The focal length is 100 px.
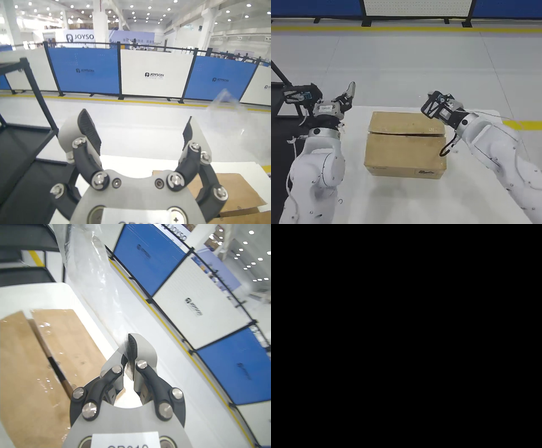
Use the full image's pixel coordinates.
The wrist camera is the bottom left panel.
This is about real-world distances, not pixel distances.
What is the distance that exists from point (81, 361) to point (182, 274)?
222.0 centimetres

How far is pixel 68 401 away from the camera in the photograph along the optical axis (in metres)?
0.209

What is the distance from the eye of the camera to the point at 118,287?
1.945 metres

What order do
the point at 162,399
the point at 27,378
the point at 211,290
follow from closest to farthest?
1. the point at 162,399
2. the point at 27,378
3. the point at 211,290

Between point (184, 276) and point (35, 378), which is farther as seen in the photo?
point (184, 276)

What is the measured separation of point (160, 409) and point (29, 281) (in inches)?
45.36

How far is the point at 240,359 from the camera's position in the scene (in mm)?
1717

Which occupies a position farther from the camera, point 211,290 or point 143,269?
point 143,269

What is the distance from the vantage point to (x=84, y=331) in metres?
0.307

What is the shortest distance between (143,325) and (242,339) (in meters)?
1.701

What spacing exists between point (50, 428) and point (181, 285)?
2.313m

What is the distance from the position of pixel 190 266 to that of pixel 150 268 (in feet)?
2.478

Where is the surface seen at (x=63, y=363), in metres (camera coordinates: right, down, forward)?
(-0.152, 0.052, 0.235)

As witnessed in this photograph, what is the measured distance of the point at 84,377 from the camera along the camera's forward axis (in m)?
0.243

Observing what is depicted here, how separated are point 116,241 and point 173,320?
7.377 feet

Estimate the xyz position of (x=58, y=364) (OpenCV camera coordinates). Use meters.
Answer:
(-0.159, 0.053, 0.230)

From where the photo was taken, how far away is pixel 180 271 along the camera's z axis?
1.747 m

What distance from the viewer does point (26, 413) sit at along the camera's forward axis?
0.576ft

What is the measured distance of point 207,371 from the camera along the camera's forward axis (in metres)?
2.096

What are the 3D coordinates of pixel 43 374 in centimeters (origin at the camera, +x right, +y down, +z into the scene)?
(-17.7, 6.9, 21.0)

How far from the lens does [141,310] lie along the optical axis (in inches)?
76.49

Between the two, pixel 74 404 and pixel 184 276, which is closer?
pixel 74 404

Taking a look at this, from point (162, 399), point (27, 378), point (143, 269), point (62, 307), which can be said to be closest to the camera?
point (162, 399)
